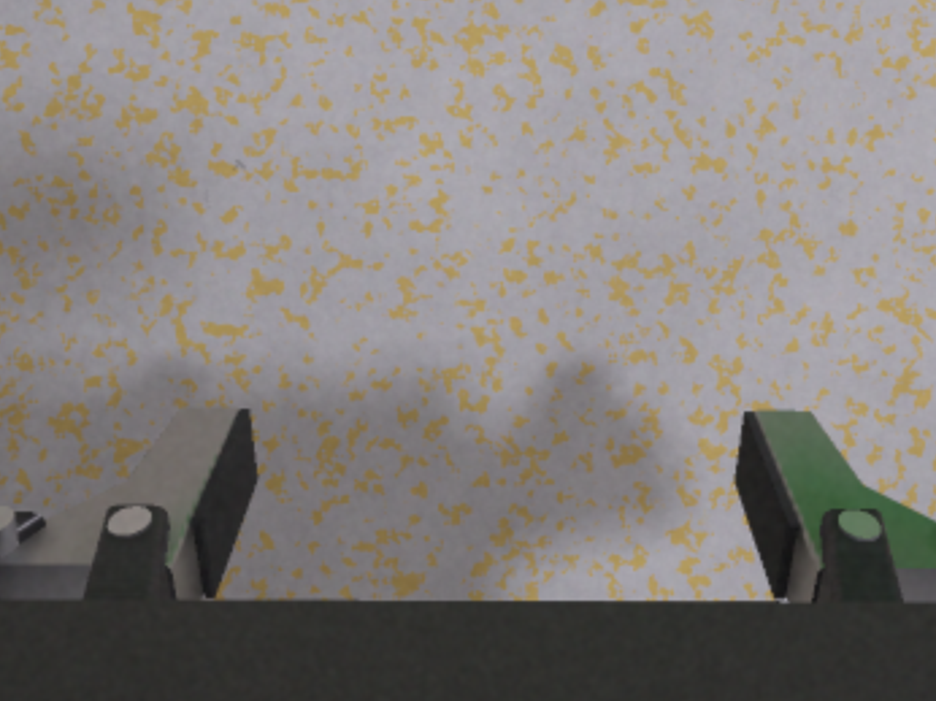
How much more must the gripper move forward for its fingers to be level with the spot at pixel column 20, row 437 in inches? 1.5 in.
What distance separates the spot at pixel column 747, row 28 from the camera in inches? 7.4 in.
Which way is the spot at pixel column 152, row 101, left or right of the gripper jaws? Left.
